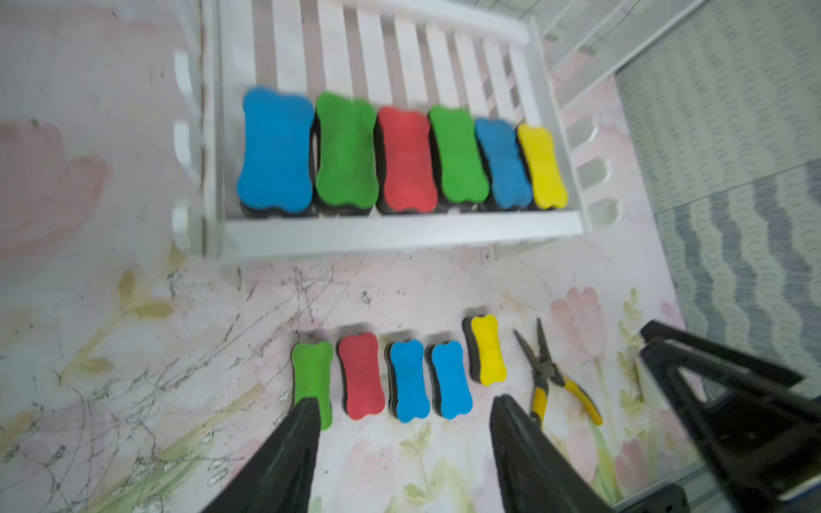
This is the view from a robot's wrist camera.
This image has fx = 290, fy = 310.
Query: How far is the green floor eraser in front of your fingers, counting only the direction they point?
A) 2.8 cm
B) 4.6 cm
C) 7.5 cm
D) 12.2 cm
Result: D)
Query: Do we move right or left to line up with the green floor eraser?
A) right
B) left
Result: B)
